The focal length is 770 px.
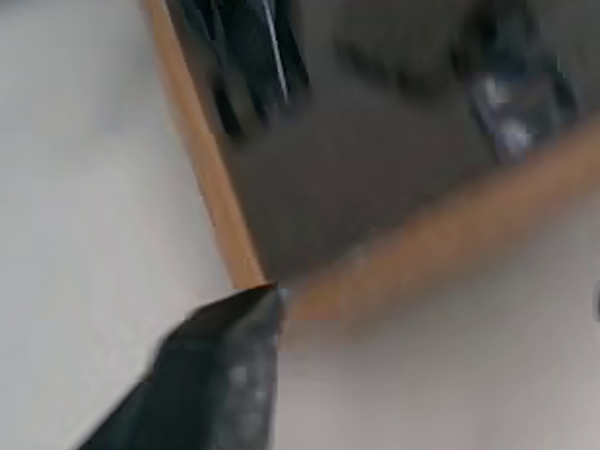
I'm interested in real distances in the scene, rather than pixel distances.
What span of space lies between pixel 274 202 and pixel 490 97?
58 mm

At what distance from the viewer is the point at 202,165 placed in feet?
0.659

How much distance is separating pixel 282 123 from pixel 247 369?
11.5 cm

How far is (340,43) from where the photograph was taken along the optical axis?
7.11 inches

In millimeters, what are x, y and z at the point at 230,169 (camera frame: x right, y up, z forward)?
(-17, 14, 196)

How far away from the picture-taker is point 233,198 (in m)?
0.195

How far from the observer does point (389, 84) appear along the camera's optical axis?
172mm

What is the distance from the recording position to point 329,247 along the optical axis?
0.581ft

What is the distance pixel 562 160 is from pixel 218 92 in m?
0.091

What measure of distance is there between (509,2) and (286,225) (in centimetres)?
7.2

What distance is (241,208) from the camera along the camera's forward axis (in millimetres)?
193

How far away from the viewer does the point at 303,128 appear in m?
0.184

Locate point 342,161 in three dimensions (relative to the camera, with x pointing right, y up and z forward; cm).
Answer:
(1.0, 1.5, 17.7)

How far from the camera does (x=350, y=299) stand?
0.173 m

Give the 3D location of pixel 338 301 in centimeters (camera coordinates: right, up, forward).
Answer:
(0.9, -1.7, 17.4)

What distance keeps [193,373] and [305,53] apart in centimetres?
12.5

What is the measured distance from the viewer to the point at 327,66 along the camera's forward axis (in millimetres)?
182
